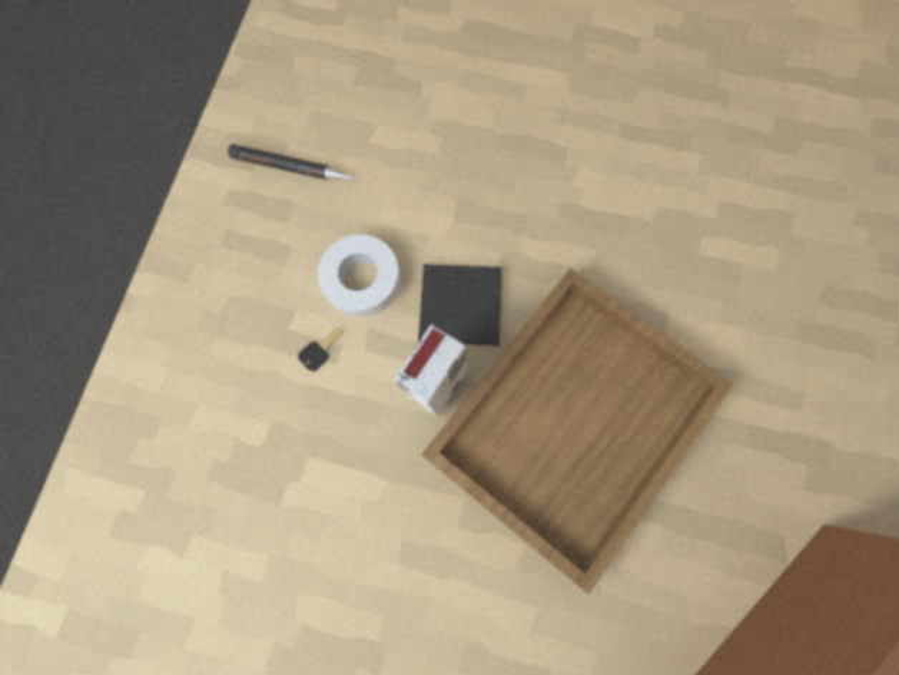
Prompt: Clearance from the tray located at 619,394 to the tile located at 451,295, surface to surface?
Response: about 0.007 meters

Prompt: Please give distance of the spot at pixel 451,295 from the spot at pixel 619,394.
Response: about 0.149 meters

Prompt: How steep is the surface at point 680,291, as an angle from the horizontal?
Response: about 0 degrees

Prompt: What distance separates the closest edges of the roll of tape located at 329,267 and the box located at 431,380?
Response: about 0.058 meters

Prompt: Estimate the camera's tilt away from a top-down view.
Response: about 14 degrees

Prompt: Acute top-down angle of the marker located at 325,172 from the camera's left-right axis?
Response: about 15 degrees

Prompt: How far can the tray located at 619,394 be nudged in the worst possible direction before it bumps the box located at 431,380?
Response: about 0.010 meters

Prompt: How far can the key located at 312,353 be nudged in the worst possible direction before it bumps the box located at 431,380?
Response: about 0.074 meters

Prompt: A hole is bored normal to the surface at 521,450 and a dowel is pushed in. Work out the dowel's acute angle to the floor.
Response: about 90 degrees

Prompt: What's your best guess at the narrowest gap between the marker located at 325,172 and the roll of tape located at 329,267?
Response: about 0.058 meters

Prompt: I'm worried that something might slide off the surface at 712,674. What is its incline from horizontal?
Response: about 90 degrees

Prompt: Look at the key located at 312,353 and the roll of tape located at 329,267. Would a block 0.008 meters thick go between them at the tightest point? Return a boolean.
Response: true

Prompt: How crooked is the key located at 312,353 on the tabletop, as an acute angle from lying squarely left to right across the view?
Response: about 46 degrees

